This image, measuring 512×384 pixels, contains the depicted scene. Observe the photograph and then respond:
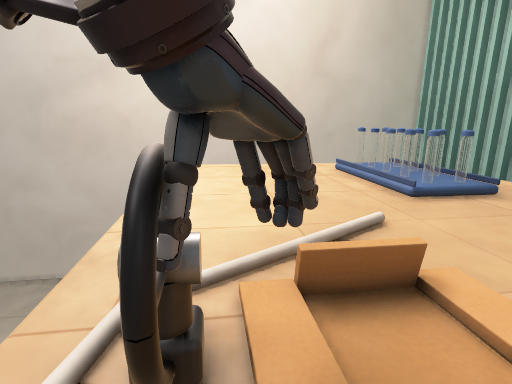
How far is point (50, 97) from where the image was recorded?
1734 millimetres

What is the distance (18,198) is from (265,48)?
1.796 m

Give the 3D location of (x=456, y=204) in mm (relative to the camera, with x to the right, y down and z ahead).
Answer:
(470, 29, 693)

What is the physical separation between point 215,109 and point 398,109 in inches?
88.64

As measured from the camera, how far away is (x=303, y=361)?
21.1 centimetres

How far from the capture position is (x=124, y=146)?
6.092 ft

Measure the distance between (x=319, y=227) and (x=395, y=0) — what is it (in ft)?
6.700

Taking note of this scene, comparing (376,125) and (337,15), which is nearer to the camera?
(337,15)

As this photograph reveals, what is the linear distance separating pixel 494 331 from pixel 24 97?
87.75 inches

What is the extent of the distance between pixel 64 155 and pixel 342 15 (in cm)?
194.4

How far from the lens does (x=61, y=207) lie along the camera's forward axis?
1.883m

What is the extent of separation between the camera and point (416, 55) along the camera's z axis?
200.5 centimetres

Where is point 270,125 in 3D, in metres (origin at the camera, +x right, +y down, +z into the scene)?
(0.008, -0.034, 0.153)

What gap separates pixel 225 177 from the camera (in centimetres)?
100.3

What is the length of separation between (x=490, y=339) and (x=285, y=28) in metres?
1.961

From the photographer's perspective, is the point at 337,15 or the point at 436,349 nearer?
the point at 436,349

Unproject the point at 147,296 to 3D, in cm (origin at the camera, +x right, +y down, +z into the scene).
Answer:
(-4.7, 4.5, 12.8)

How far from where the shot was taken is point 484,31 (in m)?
1.547

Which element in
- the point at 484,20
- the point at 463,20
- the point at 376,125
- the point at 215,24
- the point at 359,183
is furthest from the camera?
the point at 376,125

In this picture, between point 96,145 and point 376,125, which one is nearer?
point 96,145

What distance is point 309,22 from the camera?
6.084ft

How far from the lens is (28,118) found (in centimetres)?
174.2

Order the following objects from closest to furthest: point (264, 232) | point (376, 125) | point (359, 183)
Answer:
1. point (264, 232)
2. point (359, 183)
3. point (376, 125)
